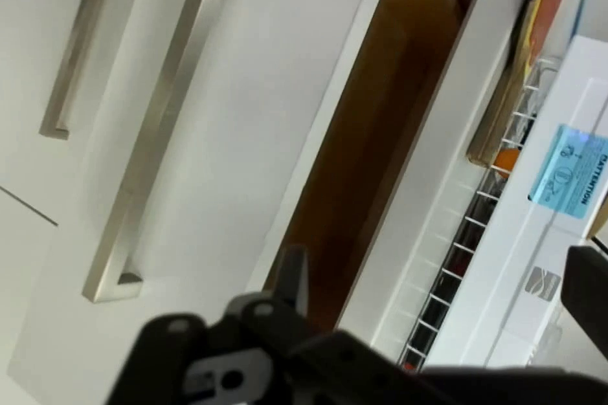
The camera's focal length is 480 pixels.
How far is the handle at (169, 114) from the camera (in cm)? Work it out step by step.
Real size ~ 17.6 cm
Edge pixels: (107, 301), (205, 9)
Size in pixels = sqrt((205 - 107)**2 + (301 - 9)**2) = 308 px
Distance = focal length * real size / size in pixels = 480 * 17.6 / 308 = 27.4 cm
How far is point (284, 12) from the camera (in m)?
0.267
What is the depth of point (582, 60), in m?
0.551
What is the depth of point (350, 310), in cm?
44.6
